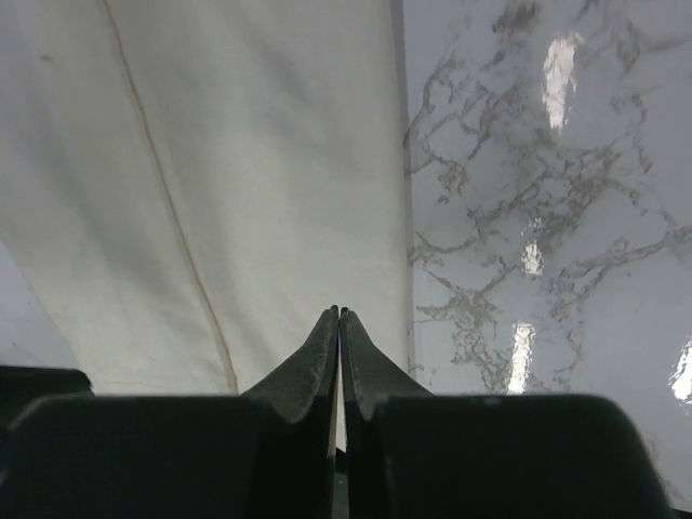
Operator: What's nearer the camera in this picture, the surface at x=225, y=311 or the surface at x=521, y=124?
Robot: The surface at x=521, y=124.
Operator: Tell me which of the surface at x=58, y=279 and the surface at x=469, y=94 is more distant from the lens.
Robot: The surface at x=58, y=279.
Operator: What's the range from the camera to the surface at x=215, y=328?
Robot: 9.8 inches.
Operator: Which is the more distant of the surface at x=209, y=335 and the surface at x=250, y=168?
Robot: The surface at x=209, y=335.
